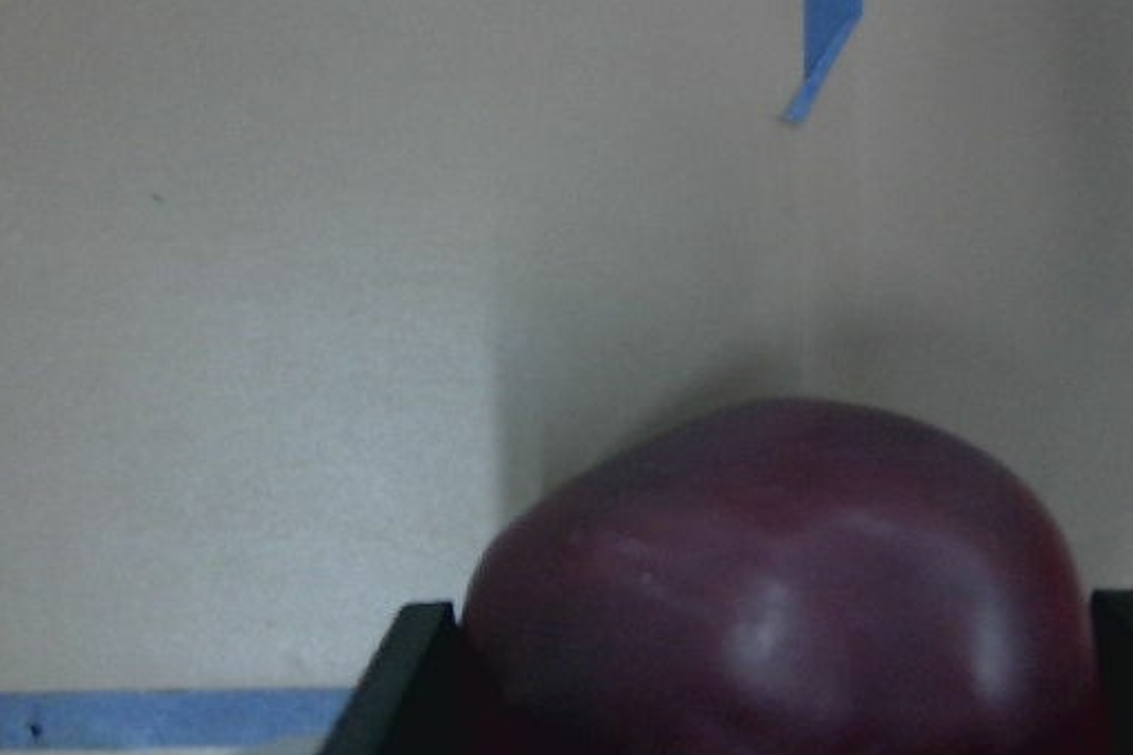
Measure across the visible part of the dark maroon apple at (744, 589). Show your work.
Real size ≈ 8.9 cm
Endpoints: (469, 589), (1080, 589)
Size in pixels = 1080 − 469 = 611 px
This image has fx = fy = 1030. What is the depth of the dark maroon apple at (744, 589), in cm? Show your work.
Distance = focal length × real size ÷ size in pixels = 1030 × 8.9 ÷ 611 = 15.0 cm
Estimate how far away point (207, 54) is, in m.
0.17
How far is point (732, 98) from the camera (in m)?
0.17
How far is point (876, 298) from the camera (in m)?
0.17
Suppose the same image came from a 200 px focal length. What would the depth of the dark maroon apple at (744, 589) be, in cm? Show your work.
Distance = focal length × real size ÷ size in pixels = 200 × 8.9 ÷ 611 = 2.9 cm
